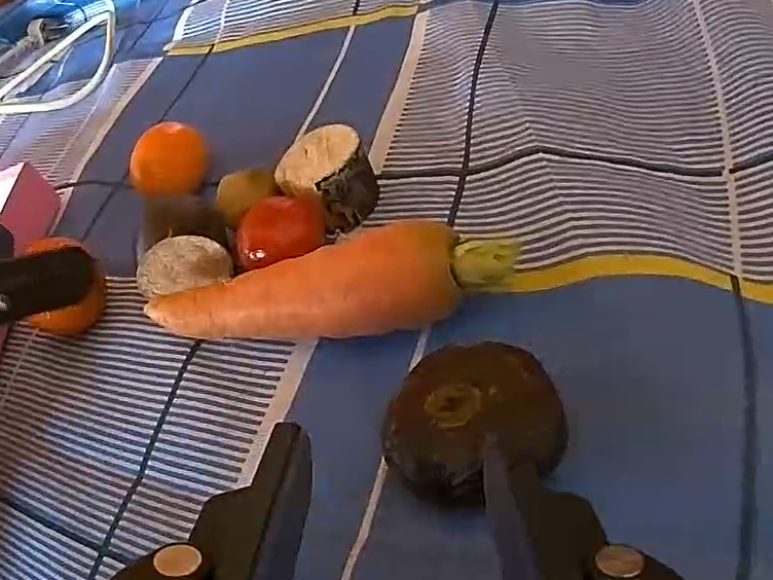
Suppose the image is rotated so its left edge becomes the top edge. Would the dark round fruit at pixel column 464, row 400 be below or above the orange at pixel column 167, row 159? below
Splitting the image with a vertical line between the orange at pixel column 167, row 159 and the carrot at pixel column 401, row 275, is the carrot in the left or right part? right
